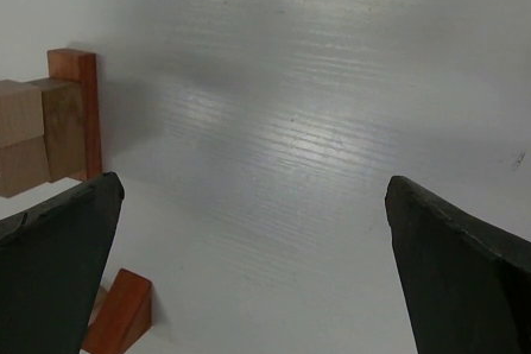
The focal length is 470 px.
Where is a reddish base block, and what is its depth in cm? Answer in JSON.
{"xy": [93, 118], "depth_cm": 31.4}
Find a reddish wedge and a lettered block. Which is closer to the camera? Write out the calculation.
Reddish wedge: pixel (124, 314), depth ≈ 33.1 cm
Lettered block: pixel (6, 165), depth ≈ 26.1 cm
Depths: 26.1 < 33.1
Closer to the camera: lettered block
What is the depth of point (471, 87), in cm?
20.9
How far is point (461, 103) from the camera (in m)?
0.21
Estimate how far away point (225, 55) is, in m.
0.26
